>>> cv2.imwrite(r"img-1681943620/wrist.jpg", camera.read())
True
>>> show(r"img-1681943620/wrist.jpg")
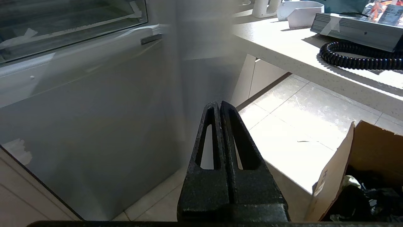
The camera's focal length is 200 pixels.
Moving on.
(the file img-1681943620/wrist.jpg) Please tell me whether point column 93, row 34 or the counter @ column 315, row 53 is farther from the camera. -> Looks like point column 93, row 34.
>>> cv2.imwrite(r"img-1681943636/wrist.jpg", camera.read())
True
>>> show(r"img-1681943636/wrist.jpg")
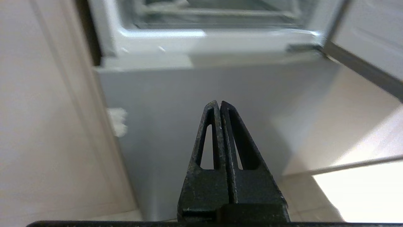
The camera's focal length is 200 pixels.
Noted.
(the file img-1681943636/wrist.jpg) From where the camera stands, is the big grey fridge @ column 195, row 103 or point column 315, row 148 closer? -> The big grey fridge @ column 195, row 103 is in front.
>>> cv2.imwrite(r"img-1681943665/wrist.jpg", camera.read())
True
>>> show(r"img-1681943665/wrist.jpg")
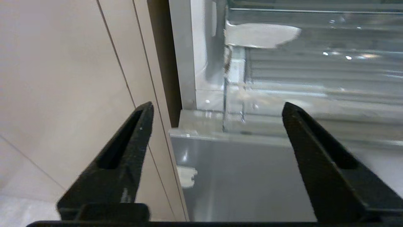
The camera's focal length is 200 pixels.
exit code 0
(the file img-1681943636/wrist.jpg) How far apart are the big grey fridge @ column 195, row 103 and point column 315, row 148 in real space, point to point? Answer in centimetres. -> ~67.6 cm
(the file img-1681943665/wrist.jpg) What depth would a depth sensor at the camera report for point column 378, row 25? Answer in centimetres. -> That's 23.9 cm.
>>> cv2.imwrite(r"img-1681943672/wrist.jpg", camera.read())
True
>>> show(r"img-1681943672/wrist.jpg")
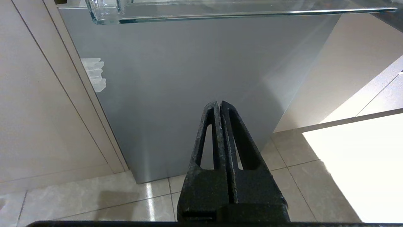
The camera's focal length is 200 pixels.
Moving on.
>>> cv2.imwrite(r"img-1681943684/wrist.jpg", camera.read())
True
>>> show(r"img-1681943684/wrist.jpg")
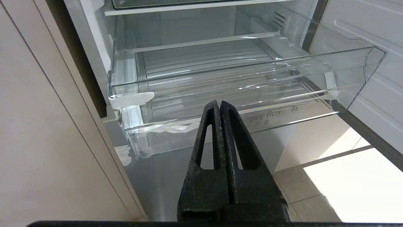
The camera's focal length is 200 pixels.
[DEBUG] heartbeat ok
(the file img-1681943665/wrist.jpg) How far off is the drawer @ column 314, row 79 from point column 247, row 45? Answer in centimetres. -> roughly 11.7 cm
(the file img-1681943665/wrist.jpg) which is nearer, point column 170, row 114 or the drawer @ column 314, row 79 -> The drawer @ column 314, row 79, I think.
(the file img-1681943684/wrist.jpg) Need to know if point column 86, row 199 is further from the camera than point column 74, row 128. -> yes
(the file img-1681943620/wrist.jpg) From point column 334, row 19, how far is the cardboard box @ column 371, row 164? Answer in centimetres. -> 92.1 cm
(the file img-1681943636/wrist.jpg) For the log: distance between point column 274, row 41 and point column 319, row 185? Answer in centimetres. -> About 93.6 cm apart.
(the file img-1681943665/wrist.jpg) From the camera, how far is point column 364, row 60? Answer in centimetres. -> 27.2 cm from the camera.
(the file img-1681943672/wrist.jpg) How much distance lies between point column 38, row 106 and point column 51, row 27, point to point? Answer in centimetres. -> Just about 24.4 cm.
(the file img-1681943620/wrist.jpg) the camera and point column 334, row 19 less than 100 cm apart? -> yes
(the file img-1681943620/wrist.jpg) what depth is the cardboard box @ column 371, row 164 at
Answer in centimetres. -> 104.5 cm or so.
